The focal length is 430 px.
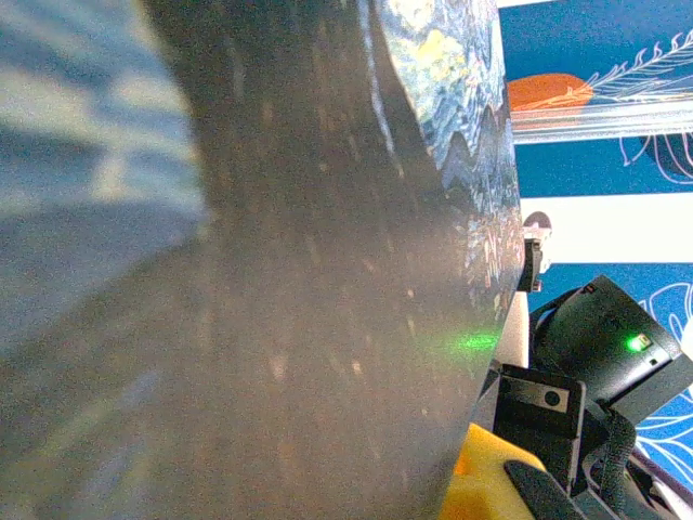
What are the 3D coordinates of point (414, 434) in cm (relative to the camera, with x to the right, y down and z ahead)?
(0.9, 2.3, 5.6)

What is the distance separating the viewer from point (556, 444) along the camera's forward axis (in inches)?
6.91

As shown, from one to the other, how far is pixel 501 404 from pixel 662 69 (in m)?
0.595

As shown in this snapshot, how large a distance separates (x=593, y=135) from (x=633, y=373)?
1.997 feet

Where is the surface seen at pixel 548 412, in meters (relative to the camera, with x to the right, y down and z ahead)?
(0.086, 0.065, 0.180)

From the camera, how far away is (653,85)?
1.924ft

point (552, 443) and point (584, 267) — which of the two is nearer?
point (552, 443)

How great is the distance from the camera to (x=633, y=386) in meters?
0.233

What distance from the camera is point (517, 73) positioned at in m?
0.598

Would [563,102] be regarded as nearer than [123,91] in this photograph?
No

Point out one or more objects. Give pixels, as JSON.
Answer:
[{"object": "painted tin", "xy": [303, 282]}]

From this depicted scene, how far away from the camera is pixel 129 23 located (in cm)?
3.0

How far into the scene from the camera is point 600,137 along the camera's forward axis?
2.333 feet

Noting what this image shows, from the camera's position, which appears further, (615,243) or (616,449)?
(615,243)

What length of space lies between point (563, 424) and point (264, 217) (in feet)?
0.609

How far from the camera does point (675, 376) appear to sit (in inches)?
8.90

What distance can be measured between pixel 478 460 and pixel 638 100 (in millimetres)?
742

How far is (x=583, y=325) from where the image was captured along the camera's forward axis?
0.236 meters
